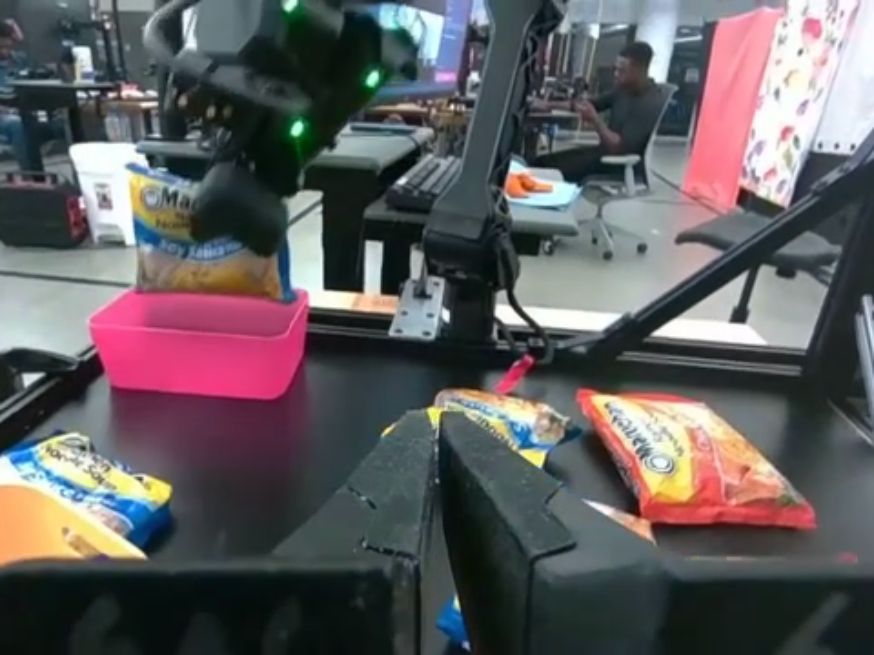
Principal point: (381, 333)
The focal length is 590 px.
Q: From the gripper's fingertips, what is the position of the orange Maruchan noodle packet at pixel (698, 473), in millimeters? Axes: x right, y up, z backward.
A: (213, -81, -305)
